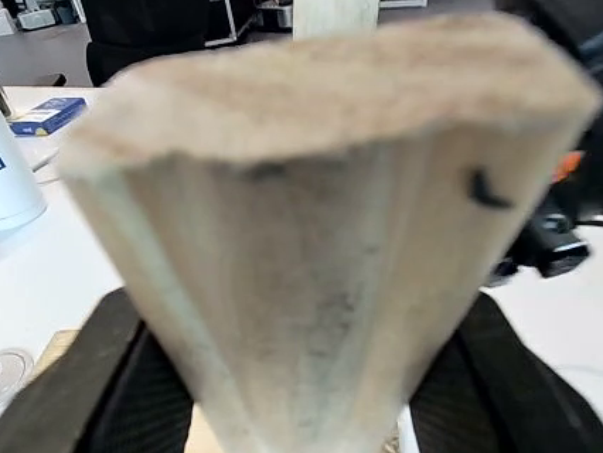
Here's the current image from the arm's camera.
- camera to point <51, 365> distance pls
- 5.9 cm or so.
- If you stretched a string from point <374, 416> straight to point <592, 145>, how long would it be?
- I'd say 14.0 cm.
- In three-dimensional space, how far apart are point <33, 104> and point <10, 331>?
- About 52.3 cm, straight-line.
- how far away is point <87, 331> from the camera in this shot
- 6.4 cm from the camera.
